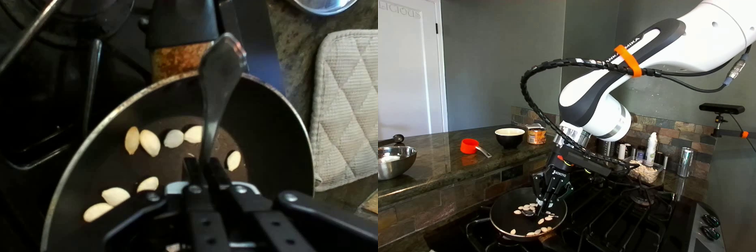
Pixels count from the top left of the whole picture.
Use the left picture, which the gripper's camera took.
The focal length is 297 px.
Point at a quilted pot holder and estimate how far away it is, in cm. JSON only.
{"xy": [358, 109], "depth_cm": 38.7}
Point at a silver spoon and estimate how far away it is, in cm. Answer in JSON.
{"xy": [220, 76], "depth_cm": 13.8}
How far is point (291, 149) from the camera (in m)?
0.224
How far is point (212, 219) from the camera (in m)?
0.099
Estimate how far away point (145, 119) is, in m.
0.189
